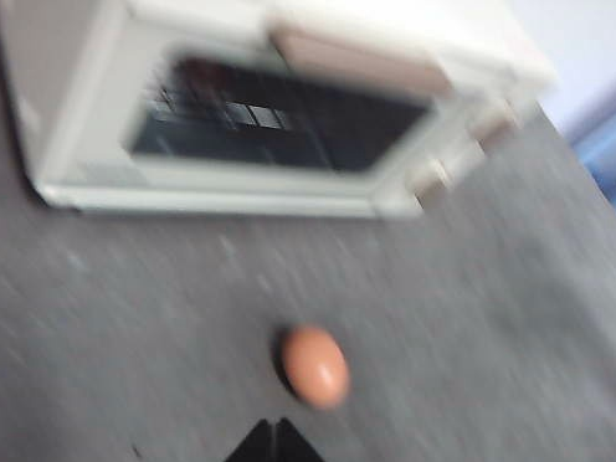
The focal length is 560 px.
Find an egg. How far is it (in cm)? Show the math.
Pixel: (313, 360)
Opposite edges: (299, 327), (331, 407)
Apparent size = √((331 − 299)² + (407 − 327)²) = 86 px
True size ≈ 6.3 cm
Depth = focal length × true size / apparent size = 560 × 6.3 / 86 = 41.0 cm
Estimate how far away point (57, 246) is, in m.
0.375
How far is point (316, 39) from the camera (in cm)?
30.0
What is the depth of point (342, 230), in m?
0.545
